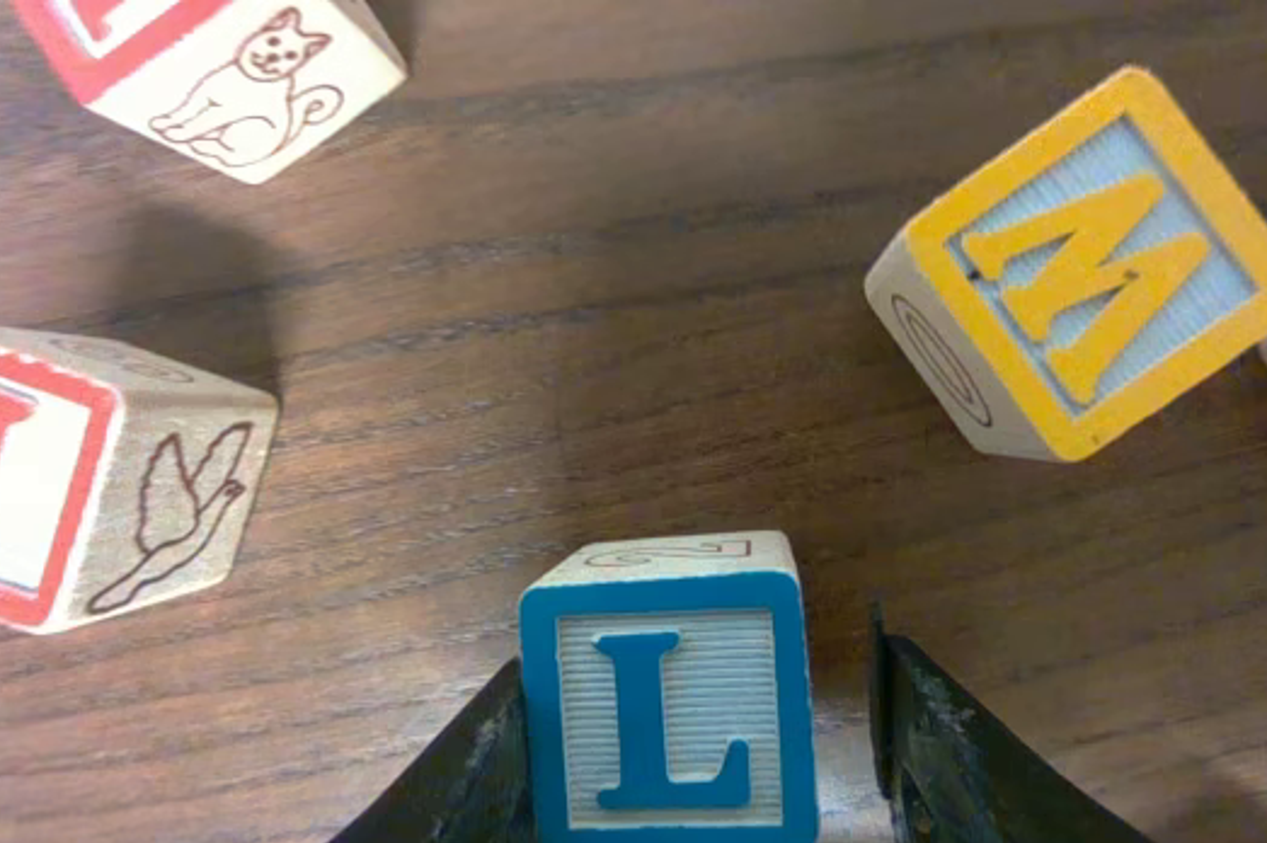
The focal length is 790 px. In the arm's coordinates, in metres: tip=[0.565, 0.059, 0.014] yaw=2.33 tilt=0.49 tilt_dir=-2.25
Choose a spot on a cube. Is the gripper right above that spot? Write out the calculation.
Cube: at (662, 621)
Going straight down, the gripper lands at: (687, 720)
Gap right in the picture ≈ -0.002 m
Gap up in the picture ≈ 0.014 m
Picture right, in the arm's axes = (cos(yaw), sin(yaw)) = (cos(2.33), sin(2.33)) = (-0.688, 0.725)
Picture up, in the arm's axes = (-sin(yaw), cos(yaw)) = (-0.725, -0.688)
Move = gap right × picture right + gap up × picture up = -0.002 × (-0.688, 0.725) + 0.014 × (-0.725, -0.688) = (-0.009, -0.011) m
Goal = tip + move = (0.565, 0.059) + (-0.009, -0.011) = (0.556, 0.048) m
Distance to move = √((-0.009)² + (-0.011)²) = 0.014 m
Lined up (within 0.02 m)? 0.014 < 0.02, so yes
